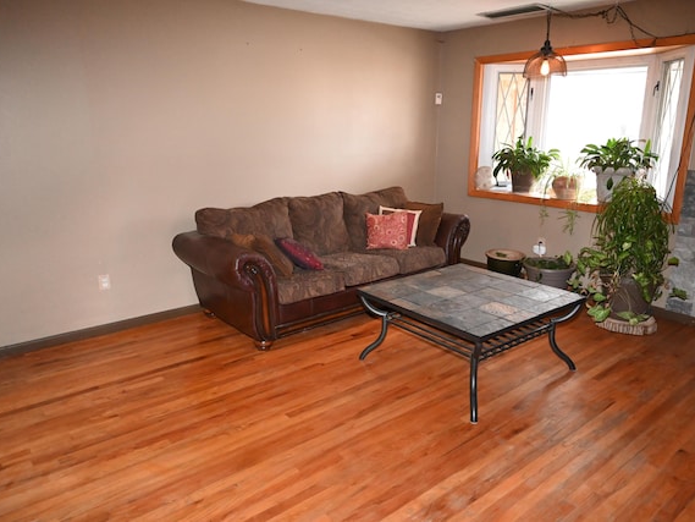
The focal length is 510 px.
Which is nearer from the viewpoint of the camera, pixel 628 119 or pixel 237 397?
pixel 237 397

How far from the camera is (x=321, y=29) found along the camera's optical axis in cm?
454

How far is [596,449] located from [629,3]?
348 centimetres

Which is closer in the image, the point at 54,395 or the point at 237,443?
the point at 237,443

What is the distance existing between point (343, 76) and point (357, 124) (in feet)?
1.51

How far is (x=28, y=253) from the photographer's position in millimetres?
3499

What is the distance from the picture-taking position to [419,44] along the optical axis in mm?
5296

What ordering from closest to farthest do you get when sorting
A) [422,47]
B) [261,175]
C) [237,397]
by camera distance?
1. [237,397]
2. [261,175]
3. [422,47]

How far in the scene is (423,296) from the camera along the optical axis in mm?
3138

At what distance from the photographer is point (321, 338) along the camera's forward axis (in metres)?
3.80

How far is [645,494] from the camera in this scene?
7.09ft

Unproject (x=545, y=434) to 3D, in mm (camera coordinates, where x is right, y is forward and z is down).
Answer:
(1010, 2592, 885)

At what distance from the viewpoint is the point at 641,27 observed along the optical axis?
157 inches

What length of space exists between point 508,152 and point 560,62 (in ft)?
6.14

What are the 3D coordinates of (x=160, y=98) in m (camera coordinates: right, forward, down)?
(-1.38, 3.84, -1.20)

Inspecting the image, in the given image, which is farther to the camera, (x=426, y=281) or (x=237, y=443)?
(x=426, y=281)

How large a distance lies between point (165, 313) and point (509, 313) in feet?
8.88

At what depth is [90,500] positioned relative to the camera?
7.13 ft

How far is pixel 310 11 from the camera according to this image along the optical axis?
439 centimetres

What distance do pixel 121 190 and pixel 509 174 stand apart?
3.71m

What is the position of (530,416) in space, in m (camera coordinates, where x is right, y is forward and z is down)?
(1.00, 2.76, 0.84)

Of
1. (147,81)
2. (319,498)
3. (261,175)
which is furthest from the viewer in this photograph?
(261,175)

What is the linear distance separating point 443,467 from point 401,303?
977 millimetres
